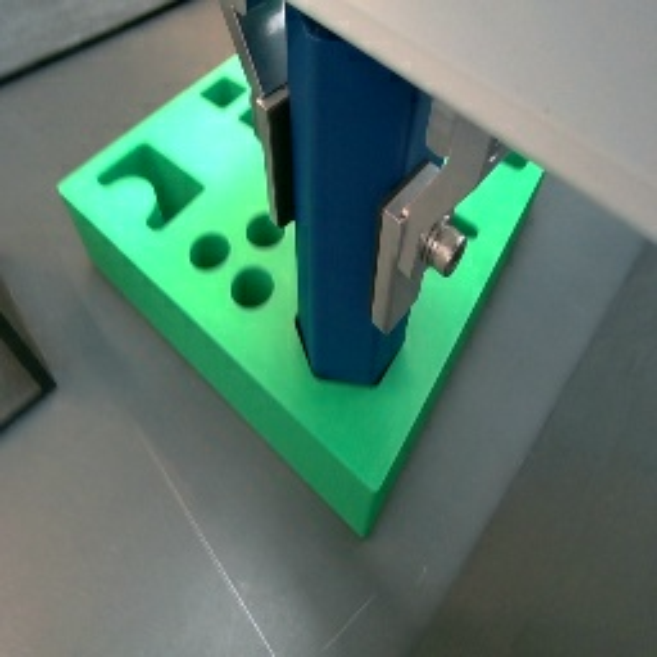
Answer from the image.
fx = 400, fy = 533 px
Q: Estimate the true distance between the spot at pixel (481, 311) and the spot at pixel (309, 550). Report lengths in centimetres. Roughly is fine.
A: 16
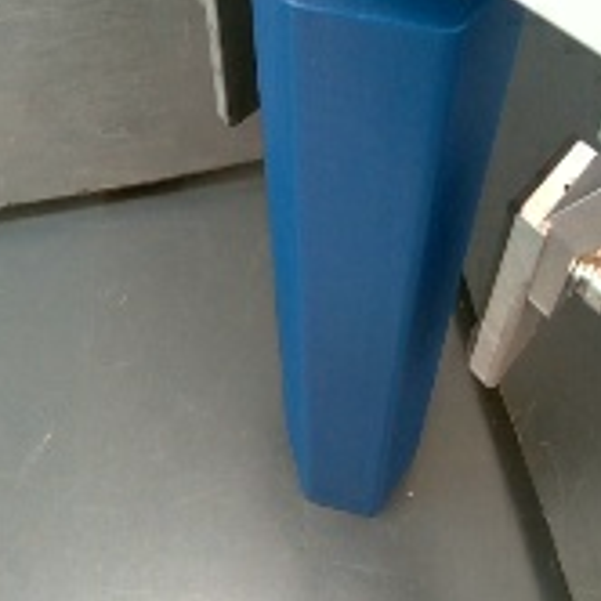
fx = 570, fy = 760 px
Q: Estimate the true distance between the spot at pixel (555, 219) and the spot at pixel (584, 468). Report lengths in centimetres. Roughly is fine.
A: 11
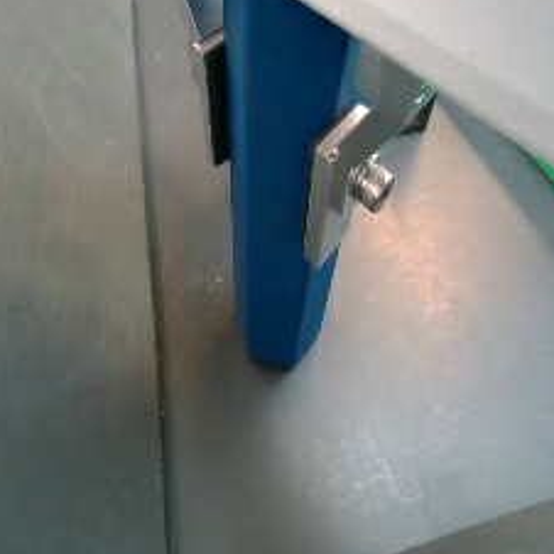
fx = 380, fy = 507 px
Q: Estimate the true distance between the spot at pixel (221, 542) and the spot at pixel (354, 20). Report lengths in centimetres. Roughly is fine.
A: 17
